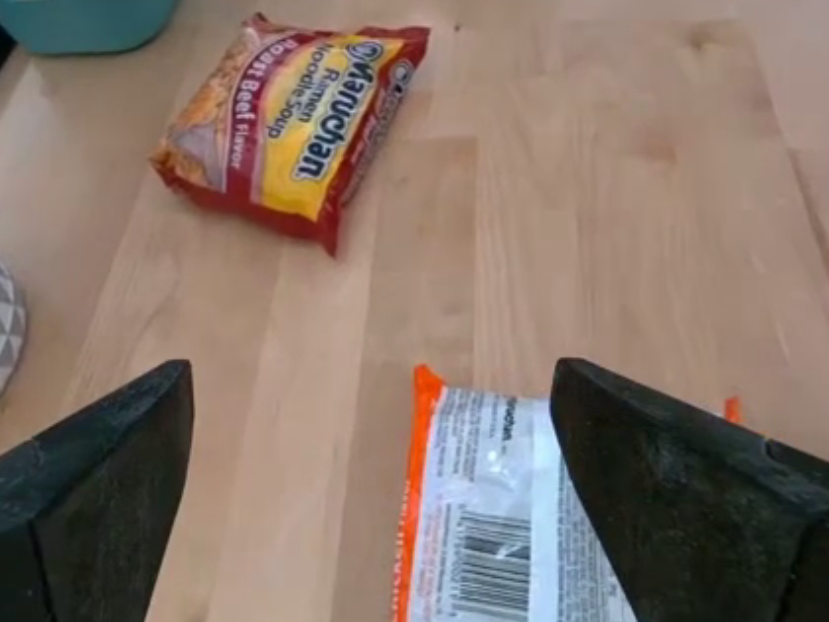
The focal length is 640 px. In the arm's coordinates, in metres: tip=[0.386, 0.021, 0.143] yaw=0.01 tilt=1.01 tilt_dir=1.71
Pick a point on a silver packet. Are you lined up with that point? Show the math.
Silver packet: at (504, 520)
Spot straight below the gripper: (427, 568)
Error right in the image: about 0.025 m
Error up in the image: about 0.012 m
Image right, in the arm's axes = (cos(yaw), sin(yaw)) = (cos(0.01), sin(0.01)) = (1.000, 0.010)
Image up, in the arm's axes = (-sin(yaw), cos(yaw)) = (-0.010, 1.000)
Move = error right * image right + error up * image up = 0.025 * (1.000, 0.010) + 0.012 * (-0.010, 1.000) = (0.025, 0.012) m
Target = tip + move = (0.386, 0.021) + (0.025, 0.012) = (0.411, 0.033) m
Distance to move = sqrt(0.025^2 + 0.012^2) = 0.028 m
Lined up (within 0.02 m)? 0.028 >= 0.02, so no
